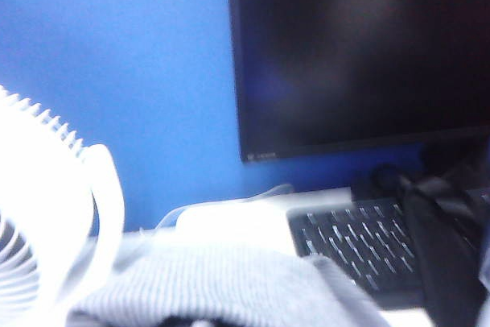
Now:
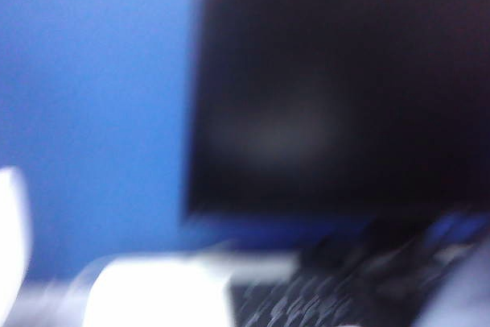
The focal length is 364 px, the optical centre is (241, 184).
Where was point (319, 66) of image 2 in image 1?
[359, 3]
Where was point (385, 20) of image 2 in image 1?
out of view
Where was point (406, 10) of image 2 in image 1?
out of view
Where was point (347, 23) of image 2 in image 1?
out of view
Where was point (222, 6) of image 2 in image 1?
out of view
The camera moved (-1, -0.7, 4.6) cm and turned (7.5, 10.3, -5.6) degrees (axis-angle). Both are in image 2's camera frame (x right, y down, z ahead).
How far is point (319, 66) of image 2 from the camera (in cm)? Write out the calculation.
Match in image 1: (359, 3)
Lens distortion: small
Corrected for the turn = (359, 3) rotated by (-7.5, -10.3, 5.6) degrees = (299, 73)
Parallax in x = 299 − 319 = -20 px
Pixels from centre = 299 − 241 = 58 px
Depth = (focal length × move right − pixels from centre × move ahead) / parallax = (364 × (-1) − 58 × 4.6) / (-20) = (-364 − 266.8) / (-20) = -630.8 / (-20) = 31.5 cm
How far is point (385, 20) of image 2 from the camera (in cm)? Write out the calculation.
Match in image 1: out of view, so can't triangulate
Depth ≈ 30.1 cm
